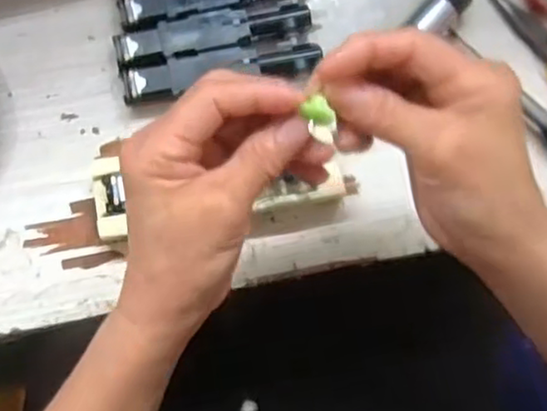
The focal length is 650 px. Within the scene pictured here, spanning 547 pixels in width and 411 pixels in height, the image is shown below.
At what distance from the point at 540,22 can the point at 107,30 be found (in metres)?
0.274

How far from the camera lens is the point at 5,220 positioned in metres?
0.377

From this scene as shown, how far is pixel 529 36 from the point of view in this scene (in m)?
0.415

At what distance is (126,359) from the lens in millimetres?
273

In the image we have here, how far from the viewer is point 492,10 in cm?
42.0

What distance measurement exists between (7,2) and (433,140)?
28.5cm

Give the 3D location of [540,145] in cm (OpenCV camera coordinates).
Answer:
(15.9, -3.9, 40.9)

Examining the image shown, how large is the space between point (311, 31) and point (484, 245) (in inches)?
7.55

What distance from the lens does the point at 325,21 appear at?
413 mm

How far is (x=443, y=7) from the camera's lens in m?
0.397

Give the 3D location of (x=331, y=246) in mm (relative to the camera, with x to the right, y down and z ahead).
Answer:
(32, 22, 395)

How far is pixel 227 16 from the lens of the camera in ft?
1.266

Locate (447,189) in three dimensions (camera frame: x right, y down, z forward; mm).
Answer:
(69, -8, 270)

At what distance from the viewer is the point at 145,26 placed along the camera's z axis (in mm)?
382

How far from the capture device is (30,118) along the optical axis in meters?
0.385
